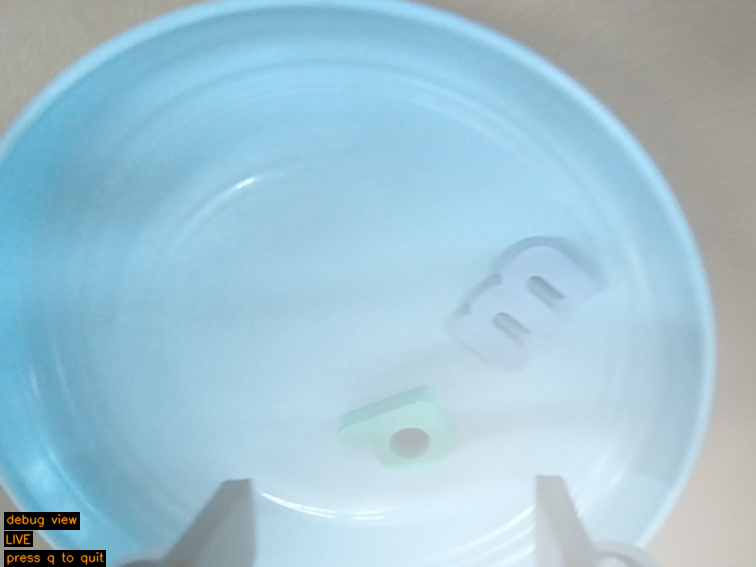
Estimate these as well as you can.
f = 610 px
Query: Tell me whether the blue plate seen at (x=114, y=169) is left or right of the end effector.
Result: The answer is left.
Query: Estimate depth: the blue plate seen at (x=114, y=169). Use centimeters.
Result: 15.7 cm or so.
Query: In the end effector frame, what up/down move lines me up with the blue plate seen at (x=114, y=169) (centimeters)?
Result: About 8.9 cm up.
